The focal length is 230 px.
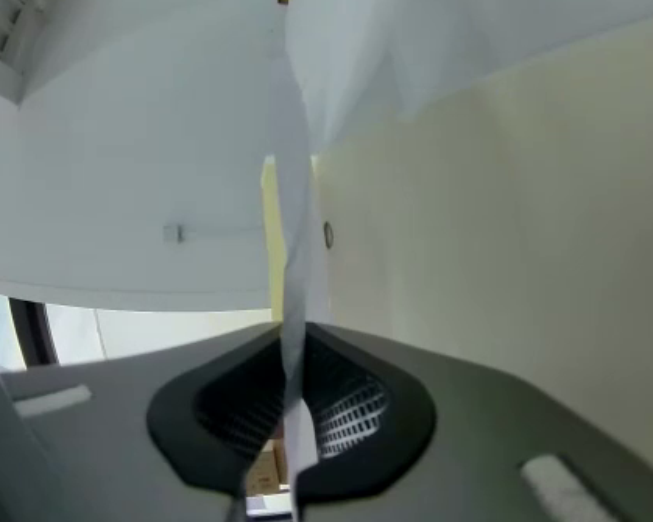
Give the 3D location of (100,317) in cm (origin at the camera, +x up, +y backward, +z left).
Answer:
(-45.6, -117.1, 144.9)

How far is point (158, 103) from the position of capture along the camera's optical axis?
0.790 m

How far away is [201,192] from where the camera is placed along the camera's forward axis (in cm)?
94.3

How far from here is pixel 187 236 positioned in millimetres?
963

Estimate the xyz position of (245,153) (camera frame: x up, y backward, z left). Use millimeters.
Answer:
(490, -965, 375)

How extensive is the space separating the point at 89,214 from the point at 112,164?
0.275 m

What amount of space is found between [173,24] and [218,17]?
0.263 meters

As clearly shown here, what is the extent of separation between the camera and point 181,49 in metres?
0.751

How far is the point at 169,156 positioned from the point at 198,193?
0.774ft

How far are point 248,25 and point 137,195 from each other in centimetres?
108.8

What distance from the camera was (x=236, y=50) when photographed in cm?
83.7

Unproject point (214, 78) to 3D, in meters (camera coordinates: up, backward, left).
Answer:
(0.875, -0.842, 0.546)

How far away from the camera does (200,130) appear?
0.882 metres

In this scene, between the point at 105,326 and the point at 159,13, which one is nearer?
the point at 159,13

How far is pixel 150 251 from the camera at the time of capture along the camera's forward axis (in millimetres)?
923

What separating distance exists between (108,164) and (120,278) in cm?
55.9

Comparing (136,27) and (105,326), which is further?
(105,326)

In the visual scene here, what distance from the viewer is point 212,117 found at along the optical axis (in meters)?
0.885

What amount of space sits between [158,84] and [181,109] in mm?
208

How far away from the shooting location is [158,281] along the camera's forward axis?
95.6cm
